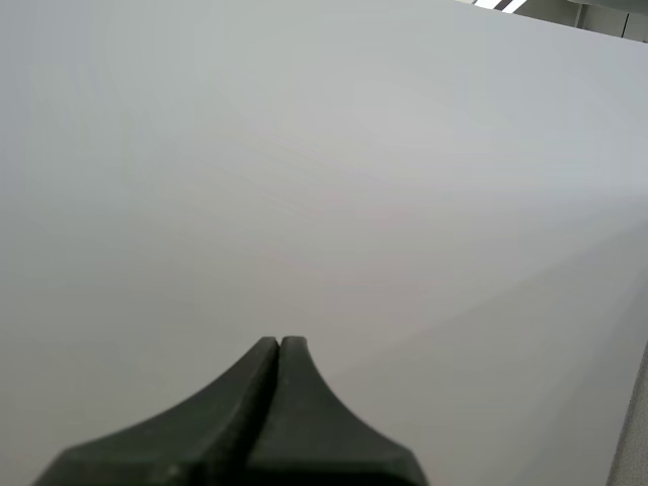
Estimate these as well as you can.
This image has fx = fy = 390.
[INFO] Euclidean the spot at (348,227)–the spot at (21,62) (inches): 14.3
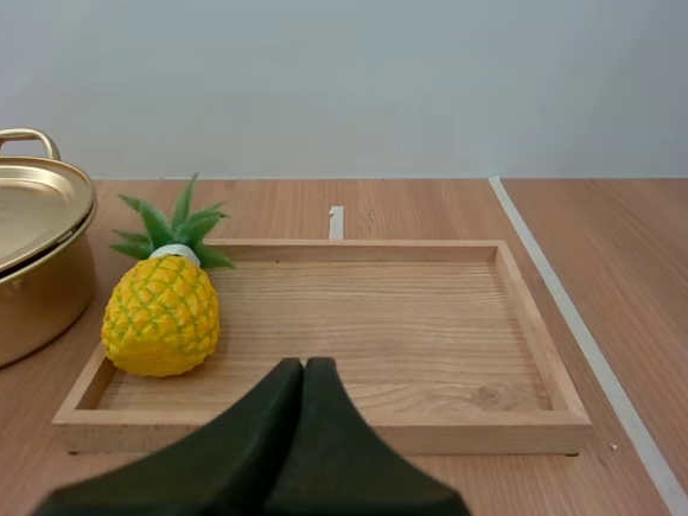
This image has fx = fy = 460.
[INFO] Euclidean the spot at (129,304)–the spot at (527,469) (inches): 8.4
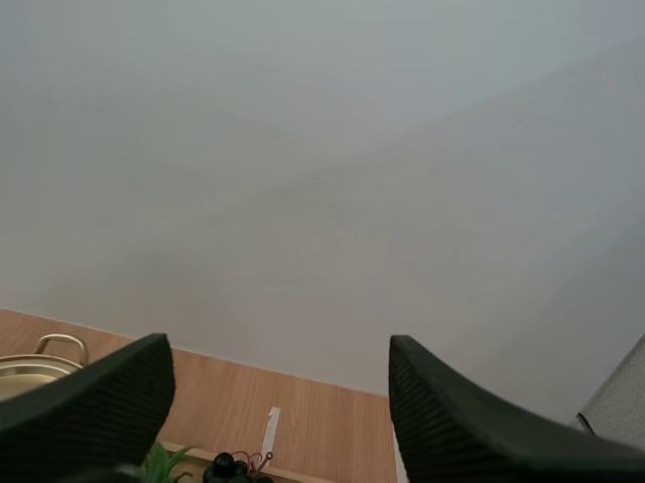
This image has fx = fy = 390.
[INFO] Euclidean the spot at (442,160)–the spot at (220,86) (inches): 8.9
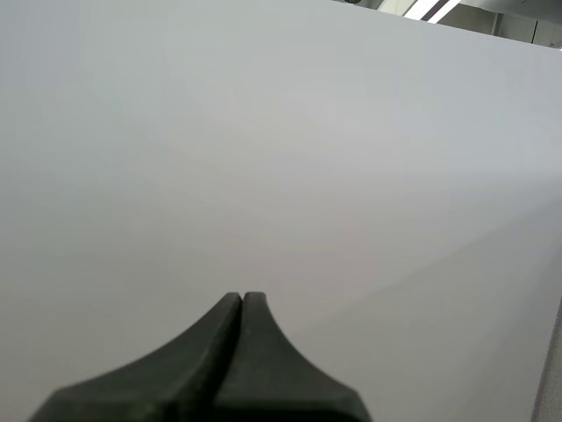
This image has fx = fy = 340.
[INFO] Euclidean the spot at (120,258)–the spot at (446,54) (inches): 18.8
